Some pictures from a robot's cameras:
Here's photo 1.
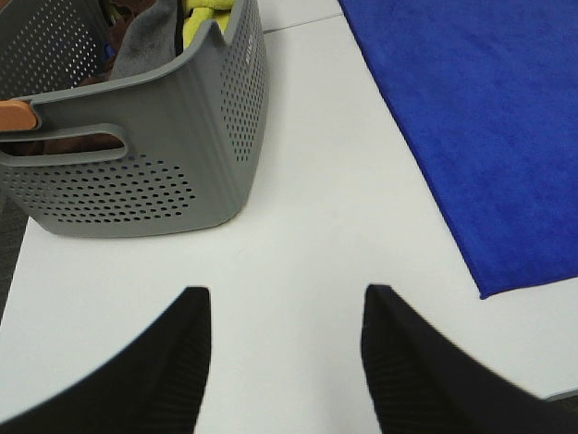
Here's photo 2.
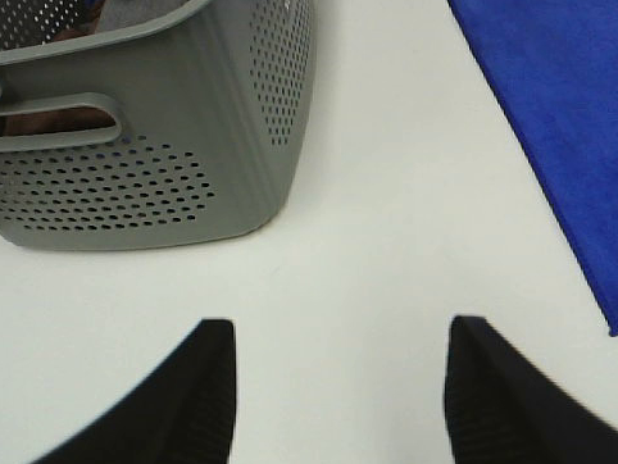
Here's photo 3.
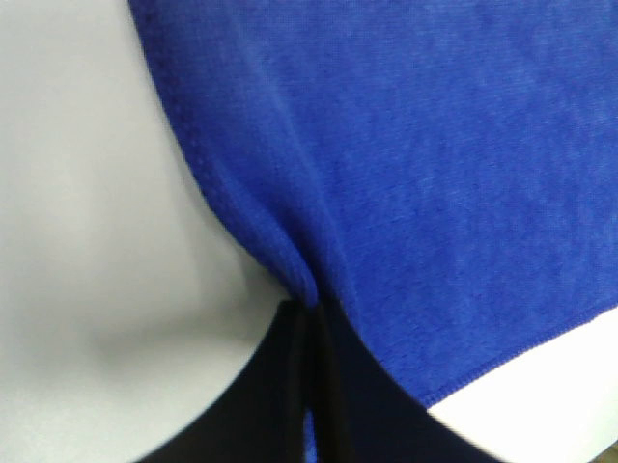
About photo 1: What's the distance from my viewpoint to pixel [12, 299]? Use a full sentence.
The distance between the lens and pixel [12, 299] is 46.4 cm.
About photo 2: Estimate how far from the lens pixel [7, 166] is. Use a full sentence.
The depth of pixel [7, 166] is 41.7 cm.
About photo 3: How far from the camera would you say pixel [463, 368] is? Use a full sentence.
Pixel [463, 368] lies at roughly 16.3 cm from the camera.
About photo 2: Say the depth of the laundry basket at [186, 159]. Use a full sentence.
Relative to the camera, the laundry basket at [186, 159] sits at a depth of 39.9 cm.
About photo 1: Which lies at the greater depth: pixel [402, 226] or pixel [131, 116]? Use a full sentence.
Seen from the camera, of pixel [402, 226] and pixel [131, 116] the further one is pixel [402, 226].
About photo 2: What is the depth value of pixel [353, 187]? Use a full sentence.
The z-distance from the camera to pixel [353, 187] is 48.5 cm.
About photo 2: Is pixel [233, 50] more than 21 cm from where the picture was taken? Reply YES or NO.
YES
